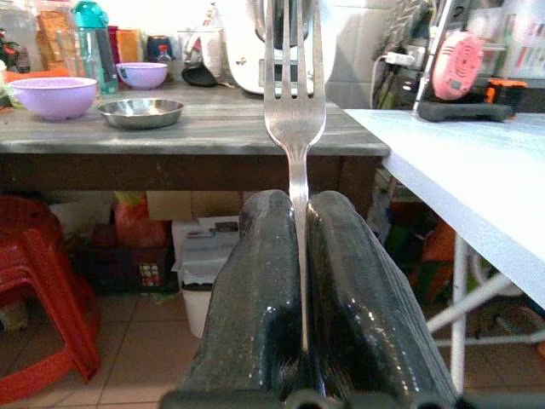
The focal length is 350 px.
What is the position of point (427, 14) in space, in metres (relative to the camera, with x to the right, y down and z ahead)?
(0.411, -0.489, 0.920)

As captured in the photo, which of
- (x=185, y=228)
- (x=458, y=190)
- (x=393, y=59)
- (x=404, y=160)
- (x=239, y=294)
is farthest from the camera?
(x=185, y=228)

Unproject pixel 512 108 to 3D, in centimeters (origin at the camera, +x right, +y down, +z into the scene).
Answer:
(55.0, -20.5, 79.2)

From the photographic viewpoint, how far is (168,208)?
3.652 feet

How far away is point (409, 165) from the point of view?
523mm

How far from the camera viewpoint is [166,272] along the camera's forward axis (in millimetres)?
1231

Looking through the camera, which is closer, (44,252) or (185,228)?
(44,252)

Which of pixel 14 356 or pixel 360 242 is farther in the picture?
pixel 14 356

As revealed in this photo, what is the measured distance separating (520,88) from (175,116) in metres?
0.793

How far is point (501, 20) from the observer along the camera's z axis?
0.894 metres

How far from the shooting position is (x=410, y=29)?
3.113ft

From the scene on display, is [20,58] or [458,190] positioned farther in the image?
[20,58]

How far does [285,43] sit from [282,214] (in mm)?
76

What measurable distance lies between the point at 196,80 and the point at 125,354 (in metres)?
0.839

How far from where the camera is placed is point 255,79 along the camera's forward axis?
2.908 ft

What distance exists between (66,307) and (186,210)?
1.396ft

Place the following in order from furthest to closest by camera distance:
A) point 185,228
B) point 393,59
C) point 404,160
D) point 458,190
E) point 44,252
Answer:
point 185,228 → point 393,59 → point 44,252 → point 404,160 → point 458,190

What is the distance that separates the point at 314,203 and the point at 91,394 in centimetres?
107.5

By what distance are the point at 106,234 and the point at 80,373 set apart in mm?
426

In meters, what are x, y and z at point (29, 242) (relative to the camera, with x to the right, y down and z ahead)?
(-0.548, 0.100, 0.770)

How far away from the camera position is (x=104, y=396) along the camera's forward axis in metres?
0.893

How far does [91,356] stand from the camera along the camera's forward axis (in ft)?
3.049

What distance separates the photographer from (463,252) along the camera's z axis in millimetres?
738
